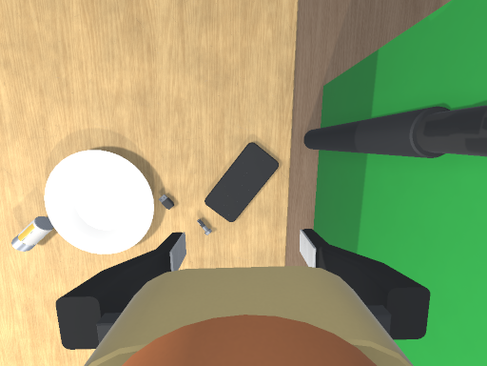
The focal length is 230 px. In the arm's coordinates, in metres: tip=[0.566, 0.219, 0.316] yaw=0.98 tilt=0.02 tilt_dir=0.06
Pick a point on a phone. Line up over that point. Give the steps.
Phone: at (242, 182)
Where the gripper would land: (239, 180)
Error right in the picture ≈ 0.005 m
Error up in the picture ≈ -0.004 m
Picture right, in the arm's axes = (cos(yaw), sin(yaw)) = (cos(0.98), sin(0.98)) = (0.557, 0.830)
Picture up, in the arm's axes = (-sin(yaw), cos(yaw)) = (-0.830, 0.557)
Move = error right × picture right + error up × picture up = 0.005 × (0.557, 0.830) + (-0.004) × (-0.830, 0.557) = (0.006, 0.002) m
Target = tip + move = (0.566, 0.219) + (0.006, 0.002) = (0.572, 0.221) m
Length of the move = √(0.006² + 0.002²) = 0.006 m
Lined up before moving (within 0.02 m)? 0.006 < 0.02, so yes
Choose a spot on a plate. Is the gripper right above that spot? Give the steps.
Plate: at (99, 202)
Where the gripper would land: (239, 180)
Error right in the picture ≈ -0.261 m
Error up in the picture ≈ -0.036 m
Picture right, in the arm's axes = (cos(yaw), sin(yaw)) = (cos(0.98), sin(0.98)) = (0.557, 0.830)
Picture up, in the arm's axes = (-sin(yaw), cos(yaw)) = (-0.830, 0.557)
Move = error right × picture right + error up × picture up = -0.261 × (0.557, 0.830) + (-0.036) × (-0.830, 0.557) = (-0.115, -0.237) m
Target = tip + move = (0.566, 0.219) + (-0.115, -0.237) = (0.451, -0.018) m
Length of the move = √((-0.115)² + (-0.237)²) = 0.263 m
Lined up (within 0.02 m)? 0.263 ≥ 0.02, so no
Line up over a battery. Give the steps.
Battery: at (32, 233)
Where the gripper would land: (239, 180)
Error right in the picture ≈ -0.366 m
Error up in the picture ≈ -0.081 m
Picture right, in the arm's axes = (cos(yaw), sin(yaw)) = (cos(0.98), sin(0.98)) = (0.557, 0.830)
Picture up, in the arm's axes = (-sin(yaw), cos(yaw)) = (-0.830, 0.557)
Move = error right × picture right + error up × picture up = -0.366 × (0.557, 0.830) + (-0.081) × (-0.830, 0.557) = (-0.137, -0.349) m
Target = tip + move = (0.566, 0.219) + (-0.137, -0.349) = (0.429, -0.130) m
Length of the move = √((-0.137)² + (-0.349)²) = 0.375 m
Lined up before moving (within 0.02 m)? 0.375 ≥ 0.02, so no
